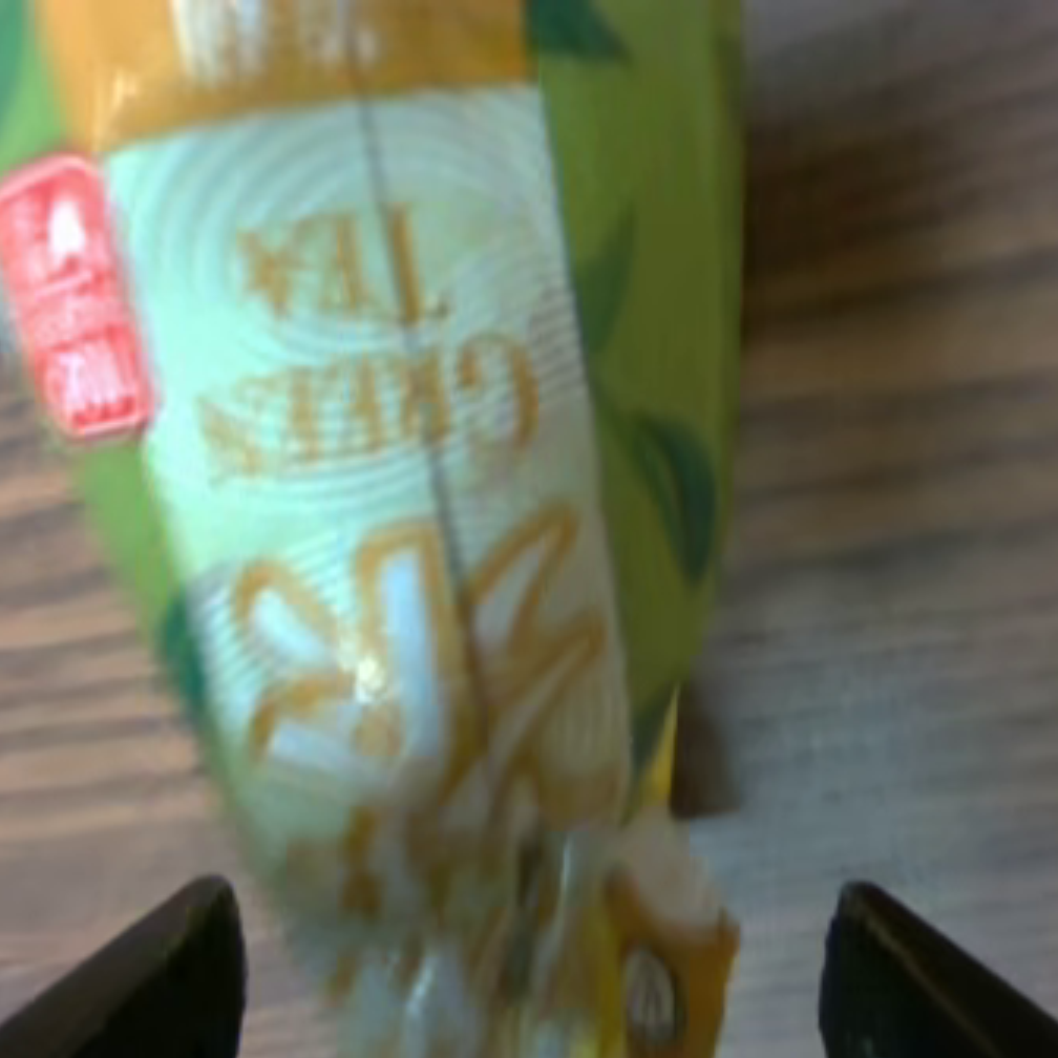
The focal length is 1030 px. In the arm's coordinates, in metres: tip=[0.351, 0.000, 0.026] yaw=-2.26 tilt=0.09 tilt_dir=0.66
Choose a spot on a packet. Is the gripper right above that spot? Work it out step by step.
Packet: at (344, 221)
Going straight down, the gripper lands at: (527, 937)
Gap right in the image ≈ -0.009 m
Gap up in the image ≈ 0.064 m
Image right, in the arm's axes = (cos(yaw), sin(yaw)) = (cos(-2.26), sin(-2.26)) = (-0.636, -0.772)
Image up, in the arm's axes = (-sin(yaw), cos(yaw)) = (0.772, -0.636)
Move = gap right * image right + gap up * image up = -0.009 * (-0.636, -0.772) + 0.064 * (0.772, -0.636) = (0.055, -0.034) m
New position = tip + move = (0.351, 0.000) + (0.055, -0.034) = (0.406, -0.034) m
Distance to move = sqrt(0.055^2 + (-0.034)^2) = 0.065 m
Lined up (within 0.02 m)? 0.065 >= 0.02, so no
